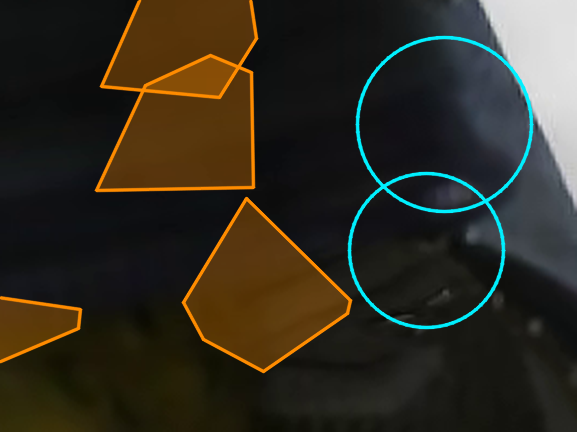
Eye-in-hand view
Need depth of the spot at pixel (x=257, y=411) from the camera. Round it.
18 centimetres
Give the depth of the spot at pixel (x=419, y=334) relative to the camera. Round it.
17 centimetres
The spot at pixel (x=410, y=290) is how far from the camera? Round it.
18 centimetres
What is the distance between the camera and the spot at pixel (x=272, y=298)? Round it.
20 centimetres
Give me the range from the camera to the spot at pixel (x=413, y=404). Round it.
16 centimetres
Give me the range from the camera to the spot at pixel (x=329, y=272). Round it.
20 centimetres
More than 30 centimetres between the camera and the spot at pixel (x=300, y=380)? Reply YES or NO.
NO
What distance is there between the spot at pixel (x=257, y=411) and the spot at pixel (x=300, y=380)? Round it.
1 centimetre
